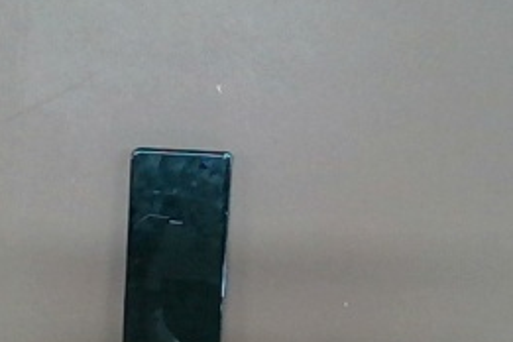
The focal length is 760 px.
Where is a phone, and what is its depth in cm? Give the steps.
Position in the image: (179, 256)
Endpoints: (126, 255), (224, 259)
Size in pixels = √((224 - 126)² + (259 - 255)²) = 98 px
Real size ≈ 7.0 cm
Depth = focal length × real size / size in pixels = 760 × 7.0 / 98 = 54.3 cm
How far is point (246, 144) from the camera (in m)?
0.547
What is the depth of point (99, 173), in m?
0.553
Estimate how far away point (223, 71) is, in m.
0.541
